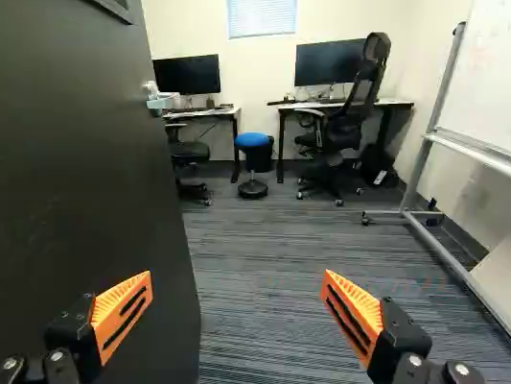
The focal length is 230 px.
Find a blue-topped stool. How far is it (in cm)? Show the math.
Position in the image: (255, 145)
Endpoints: (254, 132), (254, 198)
Apparent size = 198 - 132 = 66 px
True size: about 60.6 cm
Depth = focal length * true size / apparent size = 230 * 60.6 / 66 = 211.2 cm
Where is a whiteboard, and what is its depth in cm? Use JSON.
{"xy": [485, 108], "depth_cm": 102.4}
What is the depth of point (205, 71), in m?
2.46
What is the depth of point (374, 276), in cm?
132.3
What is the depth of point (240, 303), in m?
1.23
